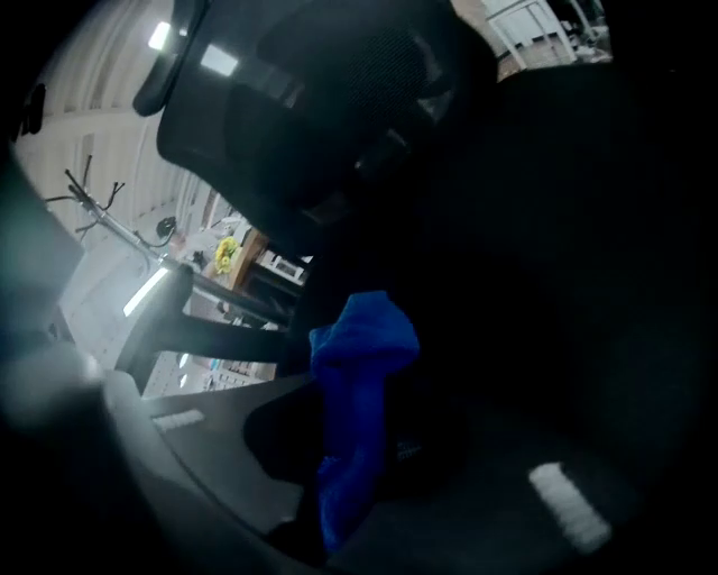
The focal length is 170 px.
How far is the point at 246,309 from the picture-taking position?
1.705ft

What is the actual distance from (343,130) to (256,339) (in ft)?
1.077

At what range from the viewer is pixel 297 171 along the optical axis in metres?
0.209

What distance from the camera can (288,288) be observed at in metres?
0.951

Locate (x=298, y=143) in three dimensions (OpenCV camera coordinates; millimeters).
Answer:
(-83, -191, 182)

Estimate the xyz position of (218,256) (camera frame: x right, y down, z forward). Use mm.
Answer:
(-654, -130, 643)

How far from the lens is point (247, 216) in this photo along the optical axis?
262 mm

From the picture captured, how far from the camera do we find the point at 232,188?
9.23 inches

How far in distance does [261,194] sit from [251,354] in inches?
10.10

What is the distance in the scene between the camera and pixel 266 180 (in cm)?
22.0

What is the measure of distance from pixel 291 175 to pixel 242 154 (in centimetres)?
9.7

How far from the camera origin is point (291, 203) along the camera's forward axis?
0.813 ft

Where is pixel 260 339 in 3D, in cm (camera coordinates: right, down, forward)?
(-16.2, 9.0, 24.6)

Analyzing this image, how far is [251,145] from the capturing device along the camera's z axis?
186mm

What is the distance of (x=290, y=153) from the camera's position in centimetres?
19.2

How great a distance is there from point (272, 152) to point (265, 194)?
0.069m
